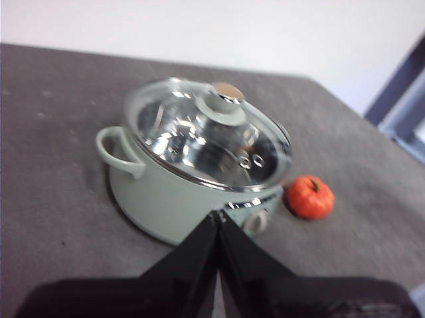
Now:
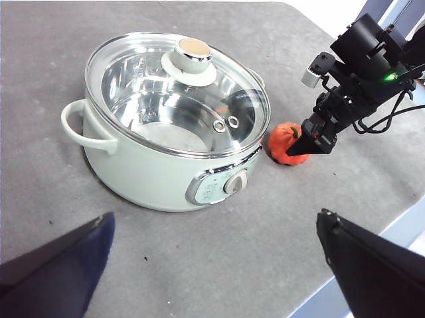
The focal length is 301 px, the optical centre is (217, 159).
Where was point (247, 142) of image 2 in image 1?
[268, 183]
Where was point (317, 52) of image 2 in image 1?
[338, 120]
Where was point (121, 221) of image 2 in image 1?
[133, 252]
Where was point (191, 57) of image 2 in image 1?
[224, 98]
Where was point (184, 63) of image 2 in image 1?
[216, 103]
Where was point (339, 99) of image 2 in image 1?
moved
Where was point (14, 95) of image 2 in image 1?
[52, 124]
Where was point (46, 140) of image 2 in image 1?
[74, 166]
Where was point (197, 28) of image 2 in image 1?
hidden
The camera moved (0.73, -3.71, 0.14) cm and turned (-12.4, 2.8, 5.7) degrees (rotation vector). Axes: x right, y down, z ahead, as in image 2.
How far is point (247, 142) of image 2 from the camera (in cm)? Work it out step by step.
Same point in image 1: (268, 183)
Lens distortion: small
Without the rotation = (268, 183) rotated by (12.4, -2.8, -5.7) degrees = (252, 113)
Shift in y = 113 − 142 = -29 px
Pixels from centre = 113 − 159 = -46 px
Depth = (focal length × move down − pixels from centre × move ahead) / shift = (301 × (-3.71) − (-46) × 0.14) / (-29) = (-1116.71 − (-6.44)) / (-29) = -1110.27 / (-29) = 38.3 cm
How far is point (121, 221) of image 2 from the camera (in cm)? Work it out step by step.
Same point in image 1: (133, 252)
Lens distortion: small
Without the rotation = (133, 252) rotated by (12.4, -2.8, -5.7) degrees = (127, 193)
Shift in y = 193 − 221 = -28 px
Pixels from centre = 193 − 159 = 34 px
Depth = (focal length × move down − pixels from centre × move ahead) / shift = (301 × (-3.71) − 34 × 0.14) / (-28) = (-1116.71 − 4.76) / (-28) = -1121.47 / (-28) = 40.1 cm
